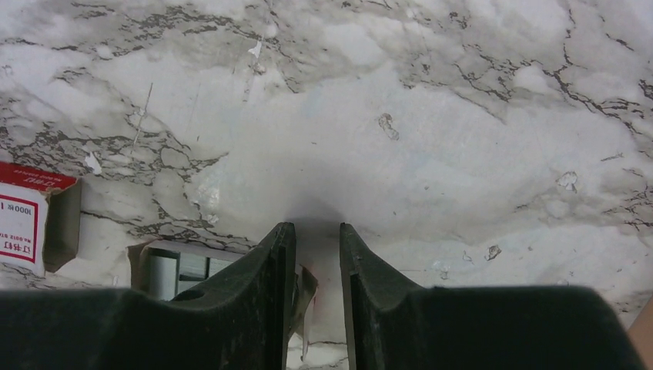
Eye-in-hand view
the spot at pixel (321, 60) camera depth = 13.3 centimetres
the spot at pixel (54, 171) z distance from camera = 14.4 centimetres
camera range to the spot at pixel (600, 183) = 14.9 centimetres
